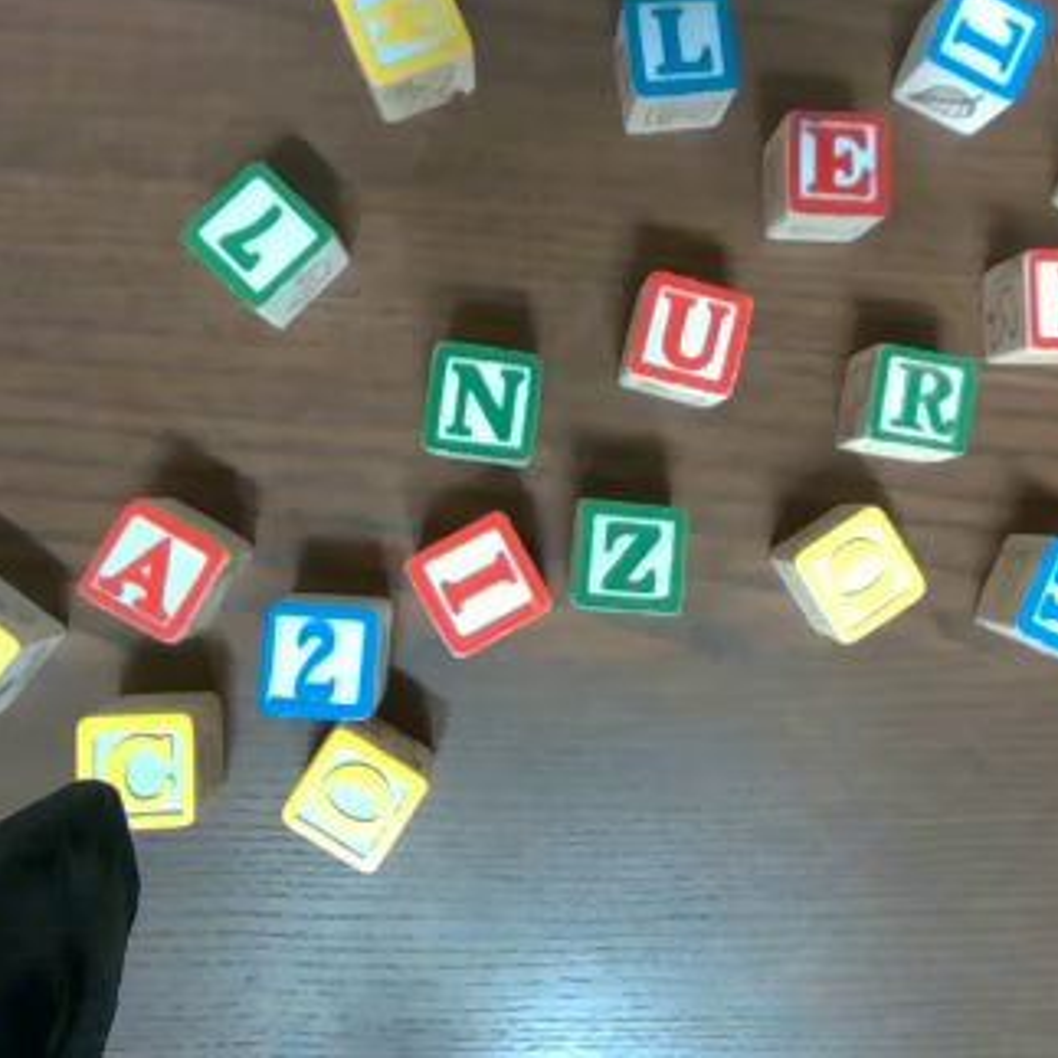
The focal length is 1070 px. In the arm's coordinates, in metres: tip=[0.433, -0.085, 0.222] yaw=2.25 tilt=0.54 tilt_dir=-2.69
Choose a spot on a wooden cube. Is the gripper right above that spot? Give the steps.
Wooden cube: pixel (843, 561)
Where the gripper would land: (523, 630)
Gap right in the picture ≈ 0.088 m
Gap up in the picture ≈ 0.021 m
Picture right, in the arm's axes = (cos(yaw), sin(yaw)) = (cos(2.25), sin(2.25)) = (-0.628, 0.778)
Picture up, in the arm's axes = (-sin(yaw), cos(yaw)) = (-0.778, -0.628)
Move = gap right × picture right + gap up × picture up = 0.088 × (-0.628, 0.778) + 0.021 × (-0.778, -0.628) = (-0.072, 0.055) m
Goal = tip + move = (0.433, -0.085) + (-0.072, 0.055) = (0.361, -0.030) m
Length of the move = √((-0.072)² + 0.055²) = 0.091 m
Lined up (within 0.02 m)? 0.091 ≥ 0.02, so no
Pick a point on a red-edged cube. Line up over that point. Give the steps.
Red-edged cube: pixel (473, 571)
Where the gripper would land: (523, 630)
Gap right in the picture ≈ -0.015 m
Gap up in the picture ≈ 0.018 m
Picture right, in the arm's axes = (cos(yaw), sin(yaw)) = (cos(2.25), sin(2.25)) = (-0.628, 0.778)
Picture up, in the arm's axes = (-sin(yaw), cos(yaw)) = (-0.778, -0.628)
Move = gap right × picture right + gap up × picture up = -0.015 × (-0.628, 0.778) + 0.018 × (-0.778, -0.628) = (-0.005, -0.023) m
Goal = tip + move = (0.433, -0.085) + (-0.005, -0.023) = (0.428, -0.108) m
Length of the move = √((-0.005)² + (-0.023)²) = 0.024 m
Lined up before the move (within 0.02 m)? 0.024 ≥ 0.02, so no
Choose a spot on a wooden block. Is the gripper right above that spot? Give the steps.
Wooden block: pixel (967, 63)
Where the gripper would land: (523, 630)
Gap right in the picture ≈ 0.124 m
Gap up in the picture ≈ 0.167 m
Picture right, in the arm's axes = (cos(yaw), sin(yaw)) = (cos(2.25), sin(2.25)) = (-0.628, 0.778)
Picture up, in the arm's axes = (-sin(yaw), cos(yaw)) = (-0.778, -0.628)
Move = gap right × picture right + gap up × picture up = 0.124 × (-0.628, 0.778) + 0.167 × (-0.778, -0.628) = (-0.208, -0.008) m
Goal = tip + move = (0.433, -0.085) + (-0.208, -0.008) = (0.225, -0.093) m
Length of the move = √((-0.208)² + (-0.008)²) = 0.208 m
Lined up (within 0.02 m)? 0.208 ≥ 0.02, so no
